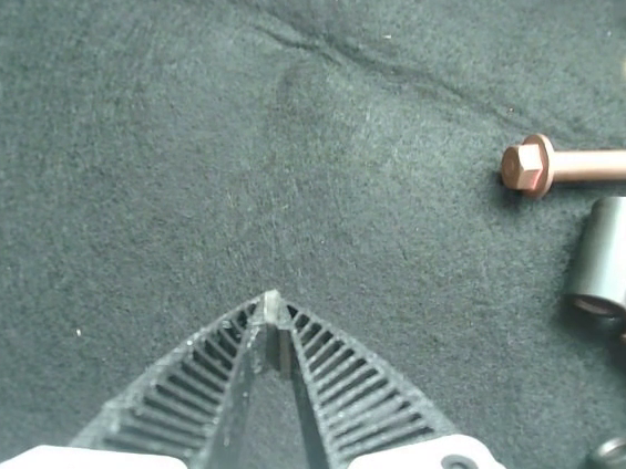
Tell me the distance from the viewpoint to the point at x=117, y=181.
The camera is 16.0cm from the point at x=117, y=181.
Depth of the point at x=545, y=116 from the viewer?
About 16.8cm.
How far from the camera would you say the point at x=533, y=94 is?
The point at x=533, y=94 sits about 17.0cm away.
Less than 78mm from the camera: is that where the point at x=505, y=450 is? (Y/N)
N
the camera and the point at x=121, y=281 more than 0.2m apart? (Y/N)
N
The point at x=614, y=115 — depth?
The camera is 16.8cm from the point at x=614, y=115.
